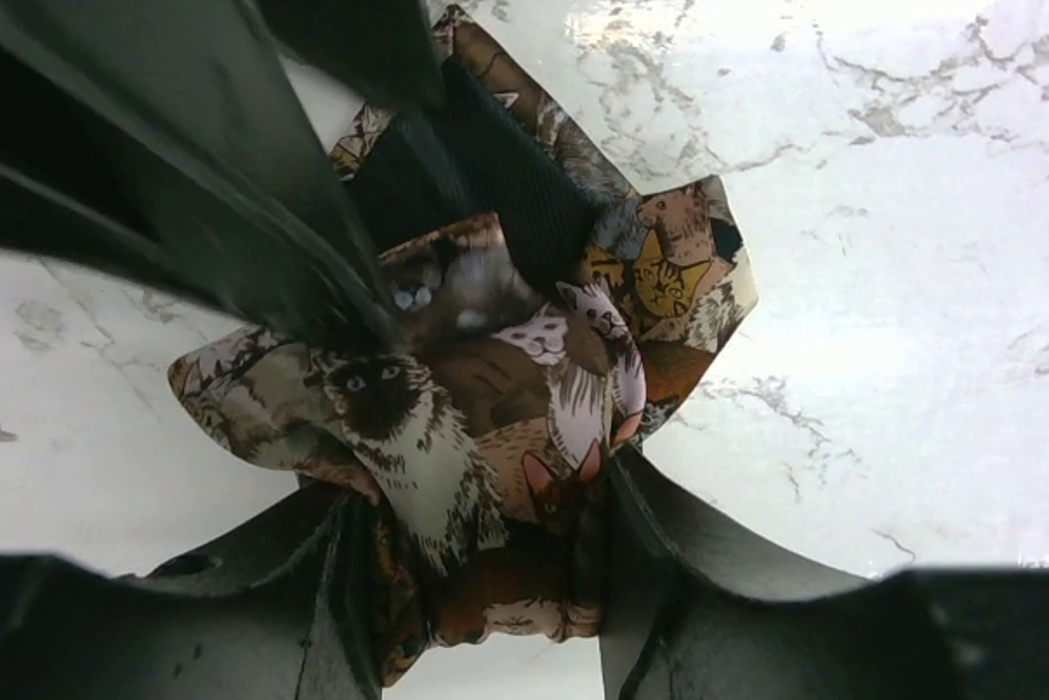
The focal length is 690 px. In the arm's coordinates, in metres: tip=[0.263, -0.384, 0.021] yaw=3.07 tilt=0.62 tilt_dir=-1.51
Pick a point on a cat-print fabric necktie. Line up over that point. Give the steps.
Cat-print fabric necktie: pixel (568, 301)
Spot straight below the gripper: (495, 433)
Error right in the image ≈ 0.015 m
Error up in the image ≈ 0.032 m
Image right, in the arm's axes = (cos(yaw), sin(yaw)) = (cos(3.07), sin(3.07)) = (-0.997, 0.072)
Image up, in the arm's axes = (-sin(yaw), cos(yaw)) = (-0.072, -0.997)
Move = error right * image right + error up * image up = 0.015 * (-0.997, 0.072) + 0.032 * (-0.072, -0.997) = (-0.017, -0.031) m
Target = tip + move = (0.263, -0.384) + (-0.017, -0.031) = (0.246, -0.415) m
Distance to move = sqrt((-0.017)^2 + (-0.031)^2) = 0.035 m
Lined up already (within 0.02 m)? 0.035 >= 0.02, so no
